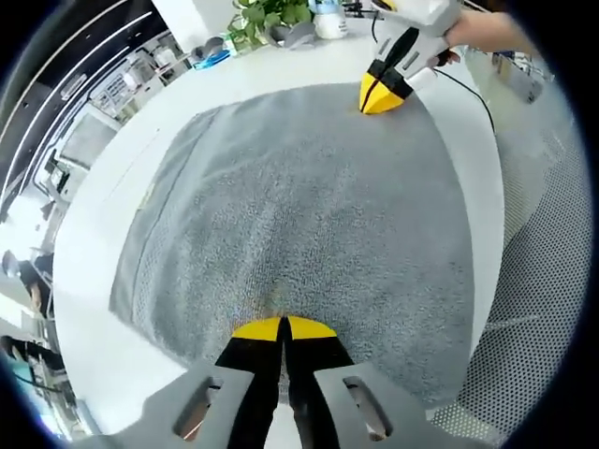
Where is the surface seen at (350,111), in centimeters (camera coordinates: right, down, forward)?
(6.6, -13.2, 19.1)

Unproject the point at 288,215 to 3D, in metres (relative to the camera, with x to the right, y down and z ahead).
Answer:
(-0.003, -0.009, 0.148)

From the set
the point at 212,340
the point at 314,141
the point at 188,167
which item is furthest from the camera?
the point at 188,167

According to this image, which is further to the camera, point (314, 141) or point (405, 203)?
point (314, 141)

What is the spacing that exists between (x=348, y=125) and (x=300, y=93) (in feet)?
0.36

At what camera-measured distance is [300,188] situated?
157 millimetres

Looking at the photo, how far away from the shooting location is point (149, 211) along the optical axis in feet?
0.67

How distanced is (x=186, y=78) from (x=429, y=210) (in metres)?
0.93

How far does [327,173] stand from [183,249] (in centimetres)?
13.9

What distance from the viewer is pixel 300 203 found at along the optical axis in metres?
0.15

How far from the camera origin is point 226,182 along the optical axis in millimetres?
176

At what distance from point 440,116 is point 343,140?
151 millimetres

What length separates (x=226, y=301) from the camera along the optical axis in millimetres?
126

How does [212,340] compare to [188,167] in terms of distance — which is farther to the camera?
[188,167]

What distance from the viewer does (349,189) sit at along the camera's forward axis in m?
0.15

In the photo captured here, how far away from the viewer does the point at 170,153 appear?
252 mm

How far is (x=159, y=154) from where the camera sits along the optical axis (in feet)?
0.89
